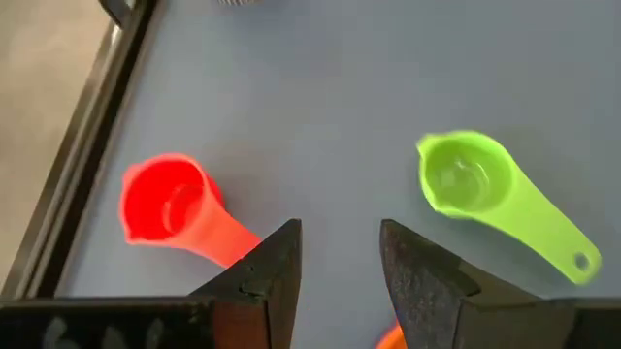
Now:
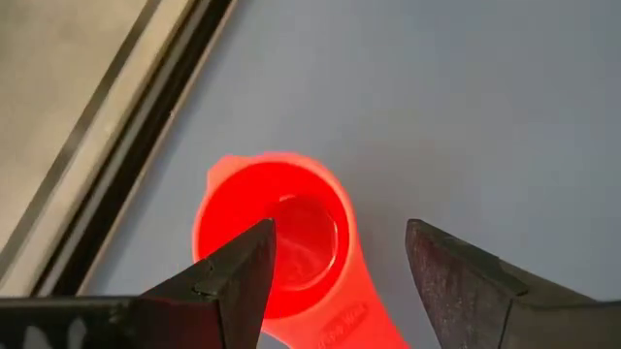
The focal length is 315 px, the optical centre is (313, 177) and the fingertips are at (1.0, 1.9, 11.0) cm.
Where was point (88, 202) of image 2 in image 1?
[56, 221]
